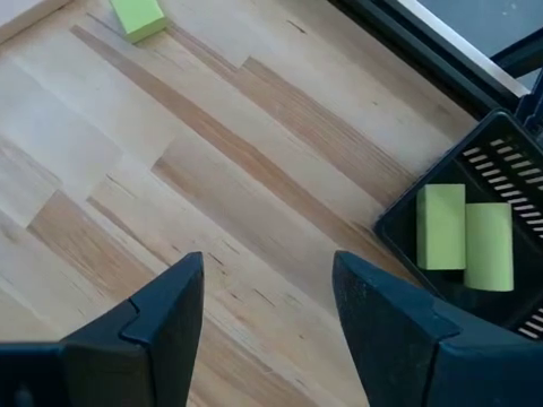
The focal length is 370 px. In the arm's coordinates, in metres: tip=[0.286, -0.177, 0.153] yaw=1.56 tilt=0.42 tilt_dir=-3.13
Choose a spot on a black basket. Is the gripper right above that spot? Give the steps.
Black basket: at (532, 266)
Spot straight below the gripper: (254, 244)
Offset right in the picture ≈ 0.211 m
Offset up in the picture ≈ -0.018 m
Picture right, in the arm's axes = (cos(yaw), sin(yaw)) = (cos(1.56), sin(1.56)) = (0.011, 1.000)
Picture up, in the arm's axes = (-sin(yaw), cos(yaw)) = (-1.000, 0.011)
Move = offset right × picture right + offset up × picture up = 0.211 × (0.011, 1.000) + (-0.018) × (-1.000, 0.011) = (0.020, 0.211) m
Goal = tip + move = (0.286, -0.177) + (0.020, 0.211) = (0.306, 0.034) m
Length of the move = √(0.020² + 0.211²) = 0.212 m
Lined up (within 0.02 m)? 0.212 ≥ 0.02, so no
